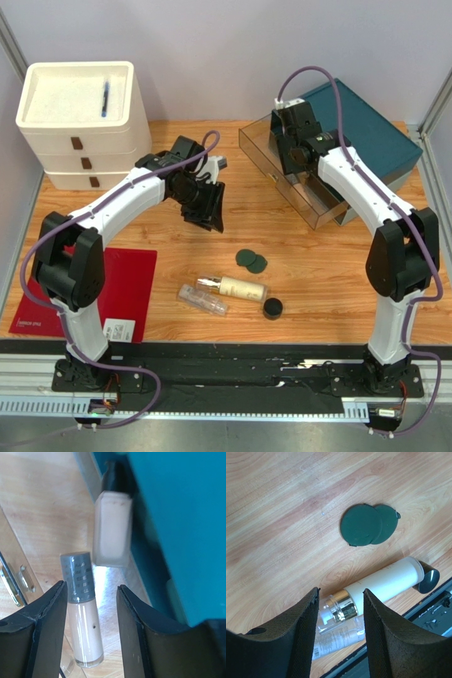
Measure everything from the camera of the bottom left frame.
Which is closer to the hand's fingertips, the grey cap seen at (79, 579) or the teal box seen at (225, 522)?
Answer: The grey cap
